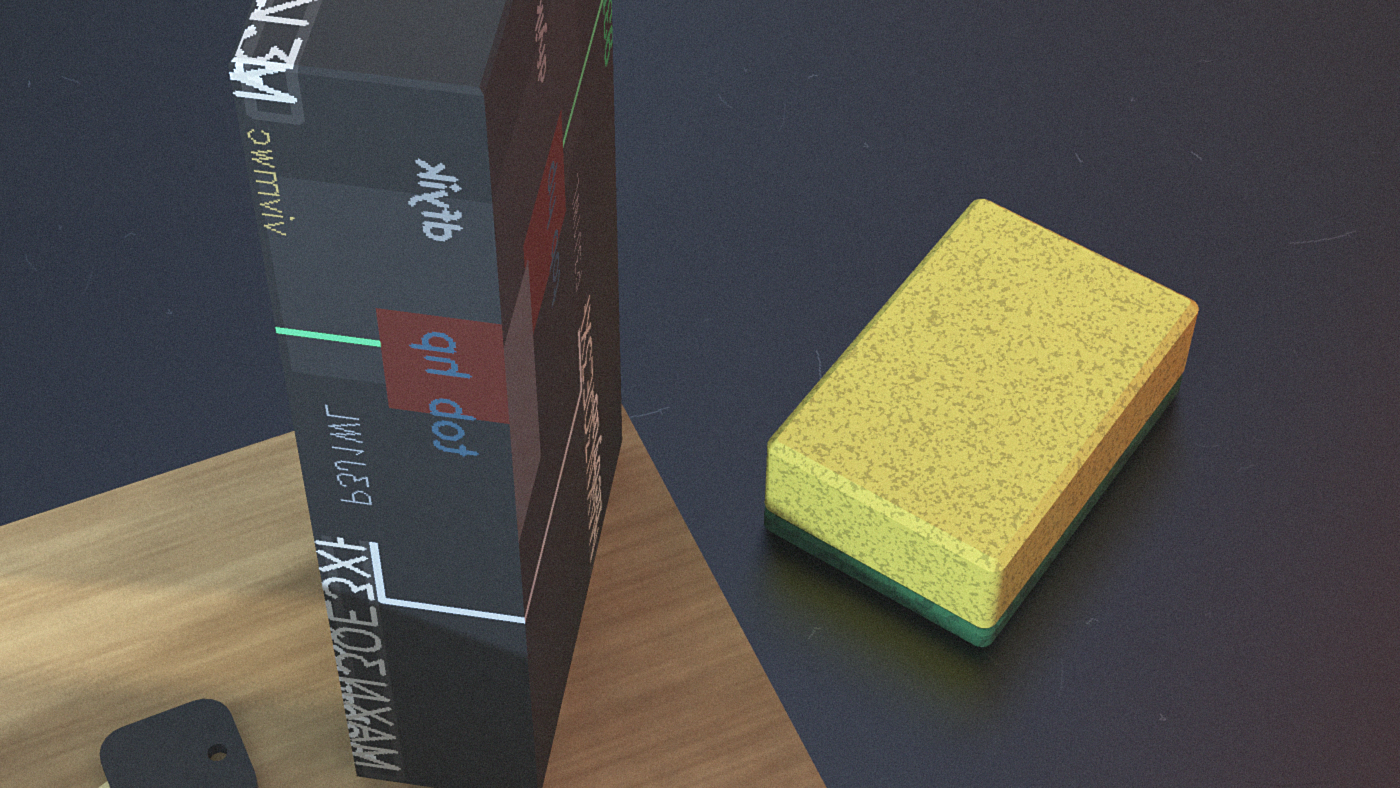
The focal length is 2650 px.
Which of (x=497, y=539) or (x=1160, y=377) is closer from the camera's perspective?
(x=497, y=539)

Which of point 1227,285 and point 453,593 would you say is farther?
point 1227,285

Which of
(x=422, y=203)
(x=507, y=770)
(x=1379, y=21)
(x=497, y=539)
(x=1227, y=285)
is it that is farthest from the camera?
(x=1379, y=21)

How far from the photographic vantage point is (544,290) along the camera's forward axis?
0.449 meters

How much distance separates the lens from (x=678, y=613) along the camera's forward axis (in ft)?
1.824

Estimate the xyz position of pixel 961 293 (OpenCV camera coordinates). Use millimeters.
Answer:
(57, -22, 573)

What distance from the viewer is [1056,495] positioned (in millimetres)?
541

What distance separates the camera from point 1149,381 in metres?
0.564

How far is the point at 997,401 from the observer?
1.818ft

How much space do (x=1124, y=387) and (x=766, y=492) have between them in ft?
0.257

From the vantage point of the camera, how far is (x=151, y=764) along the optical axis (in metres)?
0.528

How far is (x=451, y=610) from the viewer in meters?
0.477

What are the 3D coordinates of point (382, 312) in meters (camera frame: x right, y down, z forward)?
(-0.050, -0.013, 0.414)

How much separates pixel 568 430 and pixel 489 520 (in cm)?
4.9

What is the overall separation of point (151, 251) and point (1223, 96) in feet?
0.863

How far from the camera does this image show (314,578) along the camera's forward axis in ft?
1.840

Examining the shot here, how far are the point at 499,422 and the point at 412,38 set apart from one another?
3.02 inches

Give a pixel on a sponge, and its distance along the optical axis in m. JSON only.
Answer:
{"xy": [977, 419], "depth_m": 0.551}
